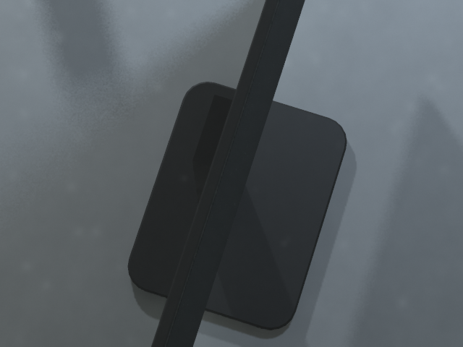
Prompt: camera to the monitor @ [267, 203] distance pls
(in centimeters)
Response: 120

Prompt: I want to know how far point [352, 285] is from the camera. (in centimeters)
Response: 119

Prompt: What's the spatial distance between point [305, 118] and the monitor @ [267, 203]? (in centimeters)
Response: 9

Prompt: Taking 200 cm as the threshold, is point [305, 118] beyond it from the camera? Answer yes or no.
Response: No

Prompt: Can you tell how far point [277, 194] is from the camera? (in centimeters)
Response: 120

Prompt: Please verify whether the lens is less than 50 cm from point [272, 118]. Answer yes or no.
Response: No

